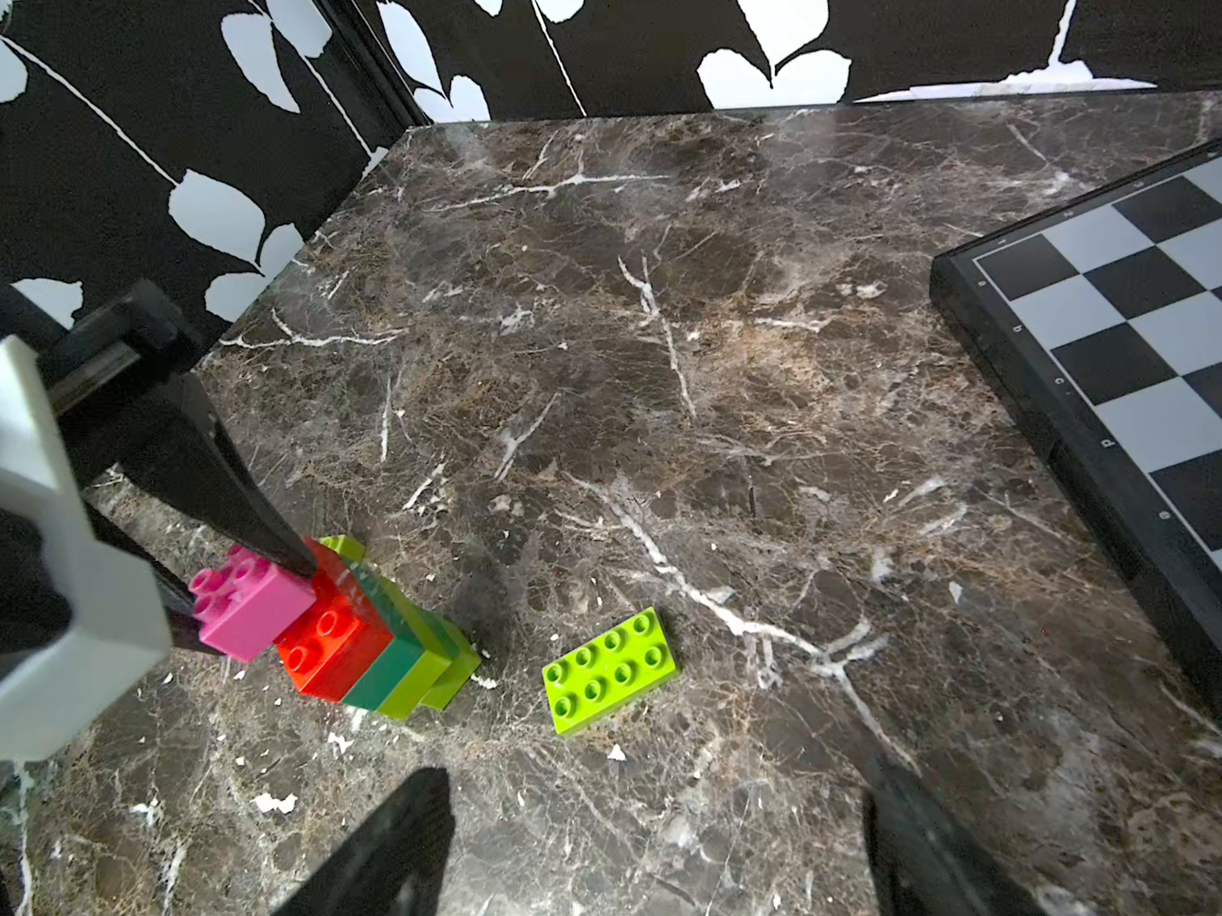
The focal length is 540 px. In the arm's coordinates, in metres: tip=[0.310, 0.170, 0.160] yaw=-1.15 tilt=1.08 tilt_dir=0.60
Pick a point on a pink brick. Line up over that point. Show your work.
Pink brick: at (253, 610)
Where the gripper would land: (778, 835)
Error right in the image: about -0.163 m
Error up in the image: about 0.061 m
Image right, in the arm's axes = (cos(yaw), sin(yaw)) = (cos(-1.15), sin(-1.15)) = (0.408, -0.913)
Image up, in the arm's axes = (-sin(yaw), cos(yaw)) = (0.913, 0.408)
Move = error right * image right + error up * image up = -0.163 * (0.408, -0.913) + 0.061 * (0.913, 0.408) = (-0.011, 0.174) m
New position = tip + move = (0.310, 0.170) + (-0.011, 0.174) = (0.299, 0.344) m
Length of the move = sqrt((-0.011)^2 + 0.174^2) = 0.174 m
Lined up before the move (within 0.02 m)? 0.174 >= 0.02, so no
